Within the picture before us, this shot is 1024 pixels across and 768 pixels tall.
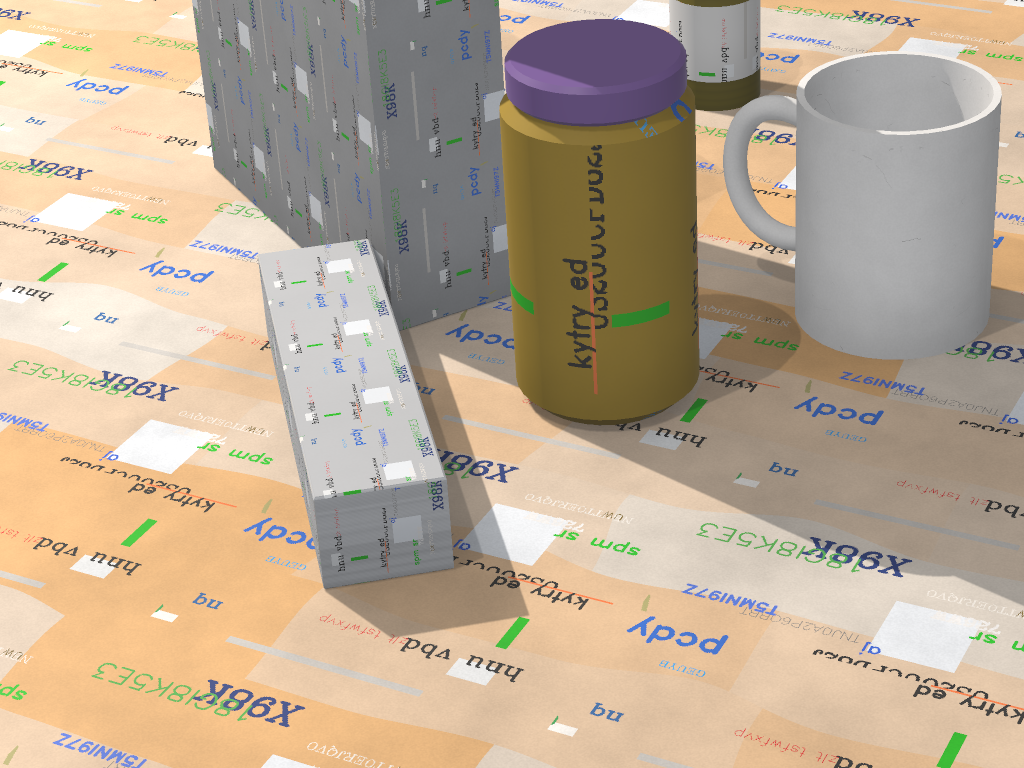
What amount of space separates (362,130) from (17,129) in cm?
29.6

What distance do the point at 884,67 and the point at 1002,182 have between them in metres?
0.135

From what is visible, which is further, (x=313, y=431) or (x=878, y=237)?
(x=878, y=237)

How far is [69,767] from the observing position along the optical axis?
739 millimetres

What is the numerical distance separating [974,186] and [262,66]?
1.018ft

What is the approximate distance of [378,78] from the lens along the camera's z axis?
35.67 inches

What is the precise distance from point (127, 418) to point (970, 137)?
0.341 metres

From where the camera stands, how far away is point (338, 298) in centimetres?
91.1

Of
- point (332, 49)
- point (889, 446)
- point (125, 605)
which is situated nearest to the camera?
point (125, 605)

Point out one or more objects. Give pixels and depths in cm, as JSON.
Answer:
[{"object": "mug", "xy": [884, 200], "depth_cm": 88.8}]

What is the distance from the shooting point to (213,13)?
1.042m

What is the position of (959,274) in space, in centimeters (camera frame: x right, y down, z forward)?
(17.3, -4.2, 91.0)

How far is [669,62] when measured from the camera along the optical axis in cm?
83.5

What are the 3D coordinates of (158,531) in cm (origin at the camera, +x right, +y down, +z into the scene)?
(-12.8, 5.3, 84.9)

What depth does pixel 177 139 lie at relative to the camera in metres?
1.137

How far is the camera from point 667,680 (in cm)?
76.0

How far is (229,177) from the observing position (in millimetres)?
1090

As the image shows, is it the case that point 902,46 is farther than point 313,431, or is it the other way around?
point 902,46
